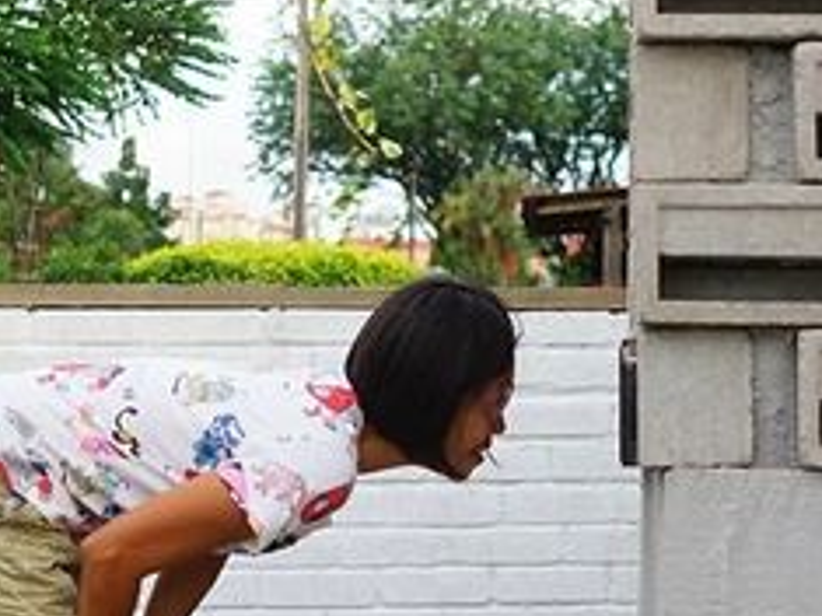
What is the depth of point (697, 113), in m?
3.338
